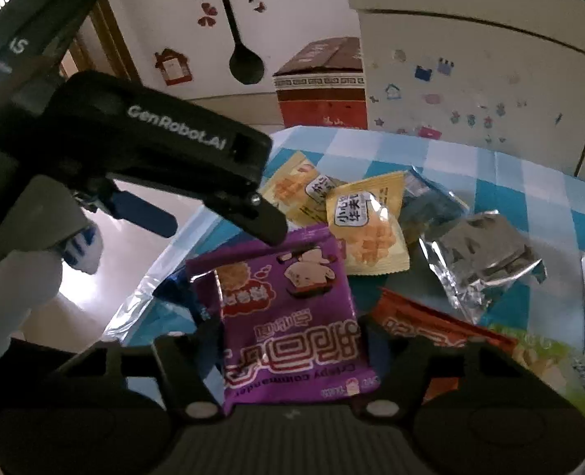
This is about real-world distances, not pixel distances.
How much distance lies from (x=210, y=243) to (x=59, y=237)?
16.9 cm

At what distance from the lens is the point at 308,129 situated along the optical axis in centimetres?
36.8

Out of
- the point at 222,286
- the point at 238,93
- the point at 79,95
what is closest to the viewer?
the point at 79,95

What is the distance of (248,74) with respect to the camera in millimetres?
880

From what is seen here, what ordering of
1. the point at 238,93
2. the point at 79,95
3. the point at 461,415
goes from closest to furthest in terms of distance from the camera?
the point at 461,415, the point at 79,95, the point at 238,93

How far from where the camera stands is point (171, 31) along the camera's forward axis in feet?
2.719

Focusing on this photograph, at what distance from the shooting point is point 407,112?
0.996 ft

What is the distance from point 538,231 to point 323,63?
442 mm

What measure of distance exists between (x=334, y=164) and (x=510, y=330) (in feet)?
0.751

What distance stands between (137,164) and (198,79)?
1.060 m

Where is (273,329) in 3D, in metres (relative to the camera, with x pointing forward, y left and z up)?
(0.123, 0.008, -0.038)

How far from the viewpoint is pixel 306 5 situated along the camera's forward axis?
0.640 m

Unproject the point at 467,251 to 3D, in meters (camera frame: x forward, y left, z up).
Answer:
(0.175, -0.113, -0.008)

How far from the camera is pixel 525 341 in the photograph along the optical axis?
0.135 m

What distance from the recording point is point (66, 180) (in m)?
0.106

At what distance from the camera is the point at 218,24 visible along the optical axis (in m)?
0.766

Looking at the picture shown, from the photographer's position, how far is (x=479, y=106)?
0.254 metres

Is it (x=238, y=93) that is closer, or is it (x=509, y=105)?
(x=509, y=105)

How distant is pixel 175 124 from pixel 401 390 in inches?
3.75

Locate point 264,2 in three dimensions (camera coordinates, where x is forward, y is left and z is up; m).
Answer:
(0.668, 0.078, 0.654)

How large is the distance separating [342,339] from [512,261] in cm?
13.4

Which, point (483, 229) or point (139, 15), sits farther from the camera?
point (139, 15)

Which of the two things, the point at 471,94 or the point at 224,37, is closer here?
the point at 471,94
